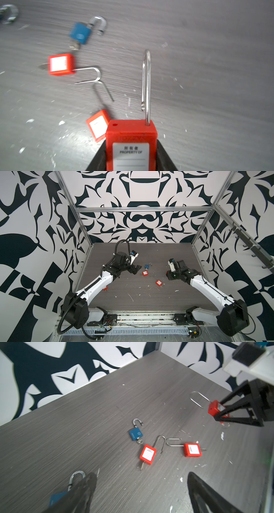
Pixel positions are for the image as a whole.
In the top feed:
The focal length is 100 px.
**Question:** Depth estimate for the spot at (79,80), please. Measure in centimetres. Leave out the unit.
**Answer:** 22.1

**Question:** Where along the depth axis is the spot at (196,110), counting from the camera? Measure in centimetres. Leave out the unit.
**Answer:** 20.9

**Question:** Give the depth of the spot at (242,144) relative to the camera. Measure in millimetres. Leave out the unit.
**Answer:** 202

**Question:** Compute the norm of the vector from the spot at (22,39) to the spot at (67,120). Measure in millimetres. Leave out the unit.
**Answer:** 219

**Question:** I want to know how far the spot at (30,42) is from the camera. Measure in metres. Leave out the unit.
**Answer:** 0.234

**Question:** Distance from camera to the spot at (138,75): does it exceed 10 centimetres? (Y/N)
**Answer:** Y

